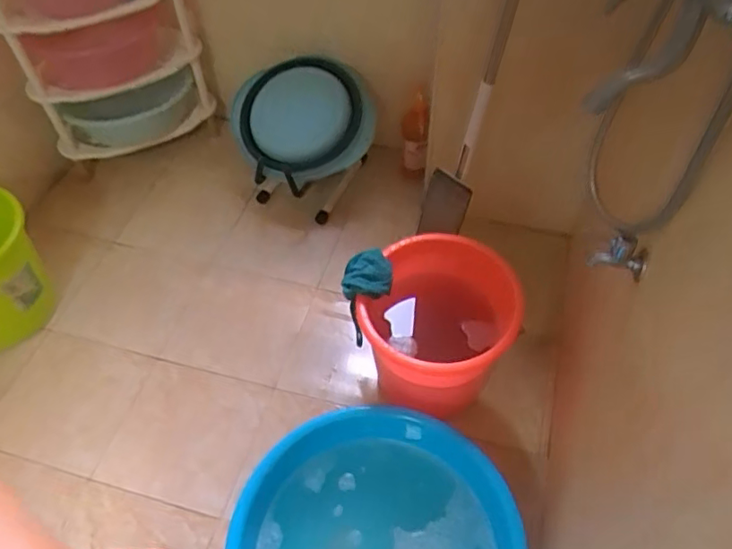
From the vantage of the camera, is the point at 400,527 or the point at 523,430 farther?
the point at 523,430

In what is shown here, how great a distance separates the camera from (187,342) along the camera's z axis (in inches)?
56.08

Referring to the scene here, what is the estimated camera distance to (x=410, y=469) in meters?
1.10

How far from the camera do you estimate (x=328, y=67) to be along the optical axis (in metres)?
1.53

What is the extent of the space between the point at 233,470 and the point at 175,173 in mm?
940

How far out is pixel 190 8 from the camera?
5.104 ft

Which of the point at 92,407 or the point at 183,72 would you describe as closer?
the point at 92,407

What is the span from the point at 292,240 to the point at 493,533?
36.19 inches

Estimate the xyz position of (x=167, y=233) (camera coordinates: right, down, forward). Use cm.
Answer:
(-55.3, -11.5, 163.8)

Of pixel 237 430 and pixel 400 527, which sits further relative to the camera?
pixel 237 430

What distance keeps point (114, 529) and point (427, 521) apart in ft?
2.04

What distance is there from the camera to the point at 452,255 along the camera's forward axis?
3.900ft

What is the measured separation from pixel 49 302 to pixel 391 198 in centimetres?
92.6

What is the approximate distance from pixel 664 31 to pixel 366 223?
3.399ft

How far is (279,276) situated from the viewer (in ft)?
5.12

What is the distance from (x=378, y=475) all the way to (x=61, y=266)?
1.04 m

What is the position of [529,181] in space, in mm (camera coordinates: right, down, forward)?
(446, -253, 1593)

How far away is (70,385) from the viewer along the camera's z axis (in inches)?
54.15

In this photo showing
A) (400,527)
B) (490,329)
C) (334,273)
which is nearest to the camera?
(400,527)

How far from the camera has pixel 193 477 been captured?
1232 mm

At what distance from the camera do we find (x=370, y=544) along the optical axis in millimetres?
1052

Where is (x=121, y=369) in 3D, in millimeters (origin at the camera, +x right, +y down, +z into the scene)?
(-583, 227, 1397)

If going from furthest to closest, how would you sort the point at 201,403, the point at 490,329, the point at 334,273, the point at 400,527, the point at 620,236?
the point at 334,273 > the point at 201,403 > the point at 490,329 > the point at 400,527 > the point at 620,236
